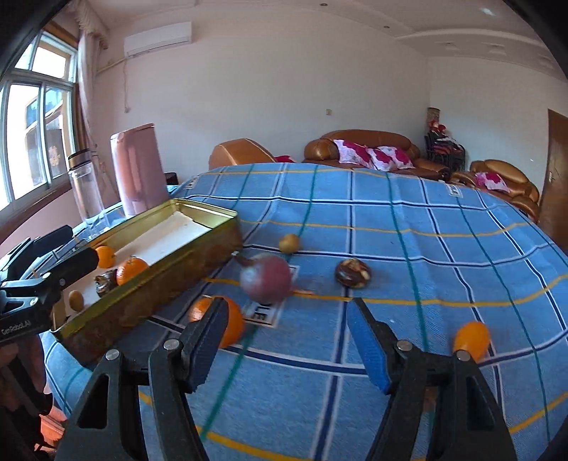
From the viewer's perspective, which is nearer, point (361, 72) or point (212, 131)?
point (212, 131)

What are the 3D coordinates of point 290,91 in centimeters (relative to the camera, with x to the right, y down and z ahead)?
(5.2, -190.0, 222.4)

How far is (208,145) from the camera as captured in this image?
7.282 ft

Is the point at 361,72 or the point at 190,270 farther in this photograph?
the point at 361,72

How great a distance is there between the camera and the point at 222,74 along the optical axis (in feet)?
6.01

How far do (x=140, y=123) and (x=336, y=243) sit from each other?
2.61 metres

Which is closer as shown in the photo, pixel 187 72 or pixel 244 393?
pixel 244 393

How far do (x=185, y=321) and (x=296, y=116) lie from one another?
2807 millimetres

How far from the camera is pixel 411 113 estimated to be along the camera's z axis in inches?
116.26

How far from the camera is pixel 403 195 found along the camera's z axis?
367mm

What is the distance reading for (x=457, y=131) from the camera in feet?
8.79

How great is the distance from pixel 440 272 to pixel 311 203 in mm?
260

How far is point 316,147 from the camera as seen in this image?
2.45 meters

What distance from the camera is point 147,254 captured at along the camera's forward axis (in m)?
0.29

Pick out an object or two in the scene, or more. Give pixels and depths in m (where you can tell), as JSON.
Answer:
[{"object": "dark fruit", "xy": [353, 272], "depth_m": 0.216}, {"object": "blue checked cloth", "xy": [408, 227], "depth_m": 0.319}, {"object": "small brown fruit", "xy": [76, 299]}, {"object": "small orange fruit", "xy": [471, 336]}, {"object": "gold tray", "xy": [149, 279], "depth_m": 0.188}, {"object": "purple fruit", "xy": [266, 277], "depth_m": 0.190}]

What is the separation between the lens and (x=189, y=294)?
226 millimetres

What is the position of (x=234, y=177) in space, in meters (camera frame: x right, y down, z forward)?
(-0.123, -0.158, 0.486)

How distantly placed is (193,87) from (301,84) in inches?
51.90
